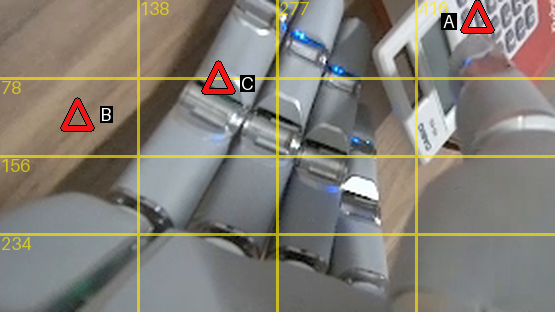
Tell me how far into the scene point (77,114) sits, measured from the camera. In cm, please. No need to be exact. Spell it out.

Fourteen centimetres

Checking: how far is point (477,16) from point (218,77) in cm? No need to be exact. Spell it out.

Ten centimetres

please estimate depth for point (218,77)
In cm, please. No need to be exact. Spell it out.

Eleven centimetres

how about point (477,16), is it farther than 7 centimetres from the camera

Yes

